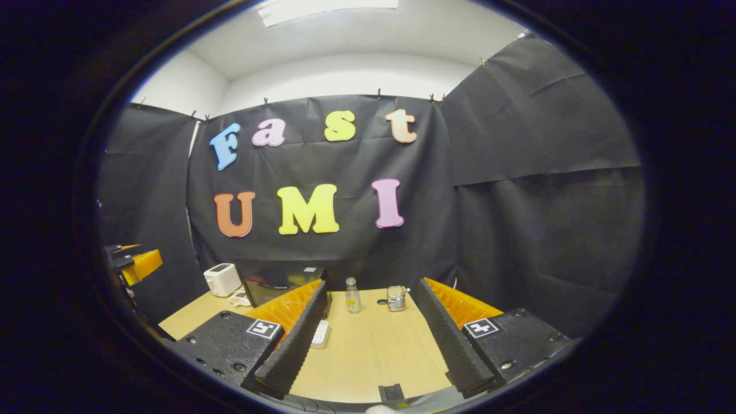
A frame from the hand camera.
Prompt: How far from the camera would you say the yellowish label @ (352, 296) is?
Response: Roughly 675 mm.

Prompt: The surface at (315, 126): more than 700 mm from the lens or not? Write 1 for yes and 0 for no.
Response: 1

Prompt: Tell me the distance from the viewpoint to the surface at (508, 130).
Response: Somewhere near 570 mm.

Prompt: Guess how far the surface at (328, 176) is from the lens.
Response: Approximately 1026 mm.

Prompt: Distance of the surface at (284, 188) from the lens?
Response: Depth: 991 mm.

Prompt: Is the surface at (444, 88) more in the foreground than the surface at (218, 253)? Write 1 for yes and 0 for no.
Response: 0

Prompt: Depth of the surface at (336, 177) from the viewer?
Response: That's 1030 mm.

